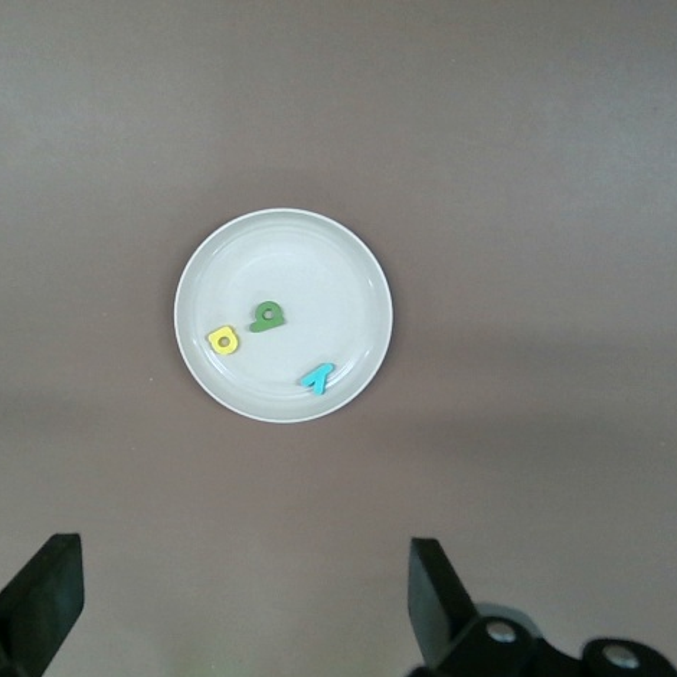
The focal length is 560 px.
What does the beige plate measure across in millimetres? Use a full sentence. Measured across, the beige plate comes to 200 millimetres.
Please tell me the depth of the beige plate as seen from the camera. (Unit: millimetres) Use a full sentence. The beige plate has a depth from the camera of 514 millimetres.
